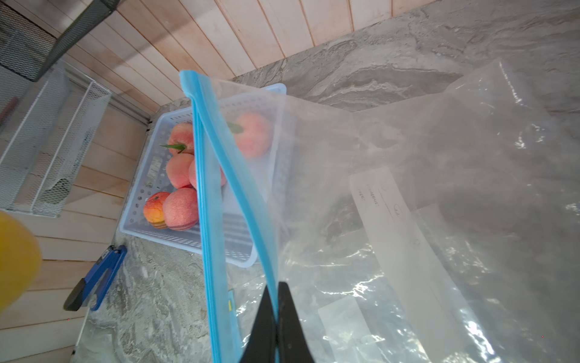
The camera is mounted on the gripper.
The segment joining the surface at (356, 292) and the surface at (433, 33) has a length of 37.7 cm.
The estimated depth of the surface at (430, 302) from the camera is 21.7 cm.
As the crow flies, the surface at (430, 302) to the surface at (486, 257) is 7.1 cm.
